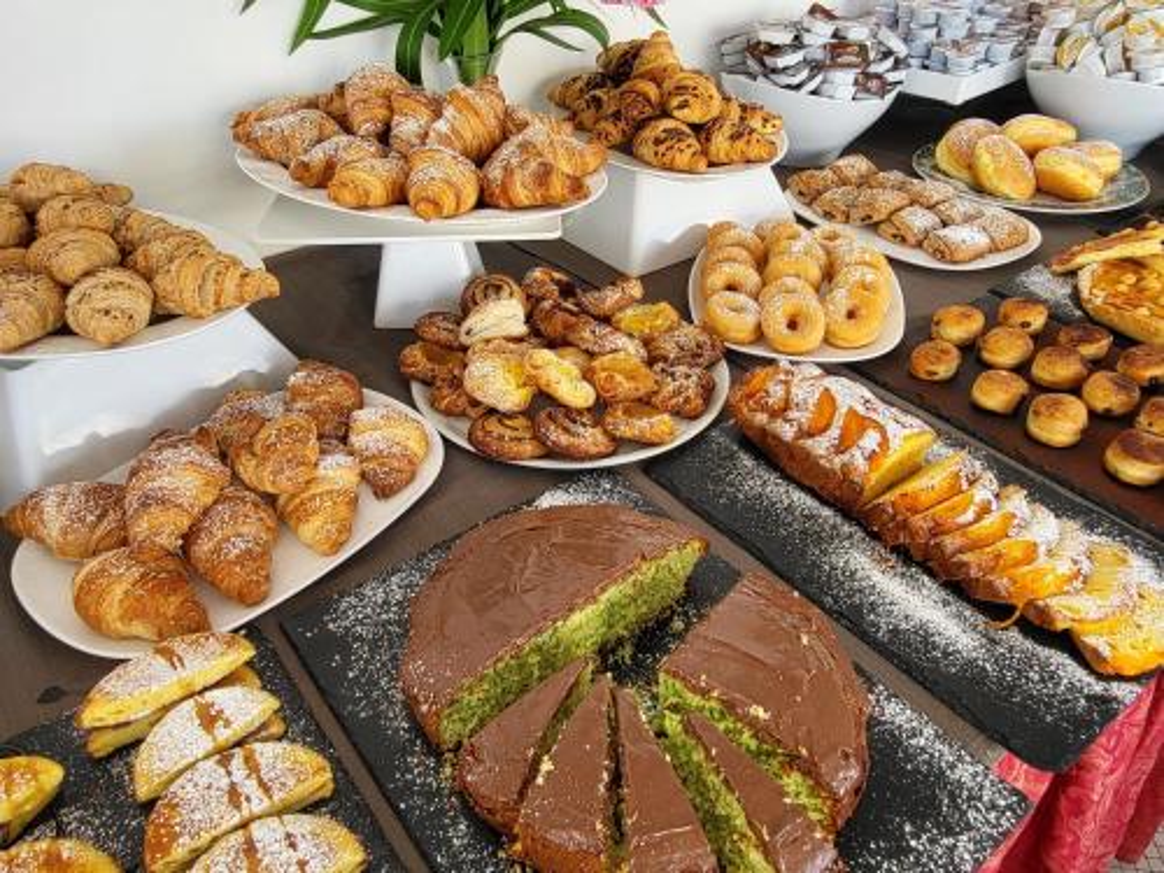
Which is at a greater distance from the camera, the pastry tray near (909, 601) or the white pedestal stand near (403, 252)? Answer in JSON.
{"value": "white pedestal stand"}

Which is at a greater distance from the camera, point (1097, 40) or the croissant near (138, 594)? Answer in JSON.
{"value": "point (1097, 40)"}

Estimate how far the white ceramic plate near (222, 611) lies from the pastry tray near (909, 601) in the physical scene. (Unit: inches) Answer in JSON.
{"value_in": 21}

